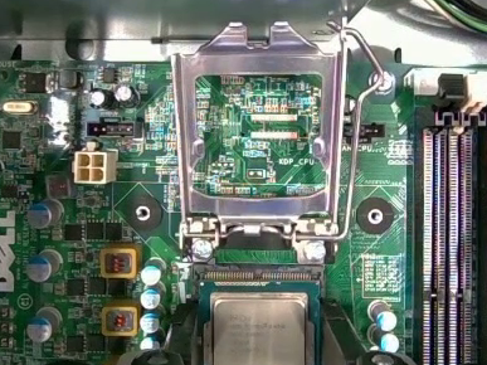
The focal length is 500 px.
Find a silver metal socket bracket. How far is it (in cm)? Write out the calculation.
Position in the image: (212, 217)
Endpoints: (258, 43), (262, 231)
Apparent span = sqrt((262 - 258)**2 + (231 - 43)**2) = 188 px
Physical span ~ 5.9 cm
Distance from the camera = focal length * physical span / apparent span = 500 * 5.9 / 188 = 15.7 cm
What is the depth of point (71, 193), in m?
0.16
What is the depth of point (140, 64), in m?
0.16
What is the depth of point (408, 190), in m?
0.16
